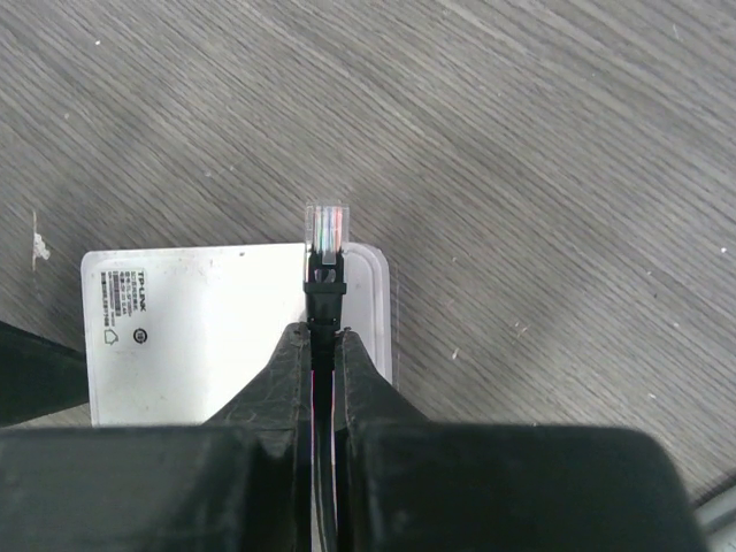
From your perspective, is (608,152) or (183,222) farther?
(183,222)

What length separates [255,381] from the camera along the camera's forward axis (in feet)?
0.326

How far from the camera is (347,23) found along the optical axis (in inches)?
6.57

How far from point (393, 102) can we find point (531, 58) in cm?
4.5

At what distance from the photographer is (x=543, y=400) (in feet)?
0.541

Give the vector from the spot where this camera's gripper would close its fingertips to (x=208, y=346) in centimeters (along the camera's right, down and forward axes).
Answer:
(-3.9, 0.3, 0.9)

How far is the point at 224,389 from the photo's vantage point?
0.157 metres

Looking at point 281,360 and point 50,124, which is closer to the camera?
point 281,360

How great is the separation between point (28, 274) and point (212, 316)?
95 mm

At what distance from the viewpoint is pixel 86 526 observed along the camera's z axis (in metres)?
0.029

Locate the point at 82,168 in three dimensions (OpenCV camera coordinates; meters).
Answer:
(-0.111, -0.042, 0.185)

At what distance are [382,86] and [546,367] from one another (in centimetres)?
10.7

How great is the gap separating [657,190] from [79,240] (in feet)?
0.666

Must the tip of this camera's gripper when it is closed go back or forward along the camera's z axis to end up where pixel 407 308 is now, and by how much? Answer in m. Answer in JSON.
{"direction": "forward", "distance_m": 0.021}

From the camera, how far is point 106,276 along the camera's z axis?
6.32 inches

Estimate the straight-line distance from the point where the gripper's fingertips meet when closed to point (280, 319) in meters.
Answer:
0.017

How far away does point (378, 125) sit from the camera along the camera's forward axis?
167mm

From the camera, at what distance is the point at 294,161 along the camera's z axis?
0.172 metres

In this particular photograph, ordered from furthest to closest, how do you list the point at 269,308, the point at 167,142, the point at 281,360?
1. the point at 167,142
2. the point at 269,308
3. the point at 281,360

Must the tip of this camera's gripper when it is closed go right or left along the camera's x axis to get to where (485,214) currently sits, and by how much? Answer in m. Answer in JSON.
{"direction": "right", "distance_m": 0.050}

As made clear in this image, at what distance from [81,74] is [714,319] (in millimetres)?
234

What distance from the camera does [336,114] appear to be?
169 mm

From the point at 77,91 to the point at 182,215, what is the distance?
0.065 m

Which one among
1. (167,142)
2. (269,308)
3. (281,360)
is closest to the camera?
(281,360)

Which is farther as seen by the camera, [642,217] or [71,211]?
[71,211]

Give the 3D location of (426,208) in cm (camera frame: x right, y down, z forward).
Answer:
(1.9, -2.2, 16.7)

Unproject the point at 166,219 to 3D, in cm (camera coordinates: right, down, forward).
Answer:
(-7.5, -2.1, 18.1)
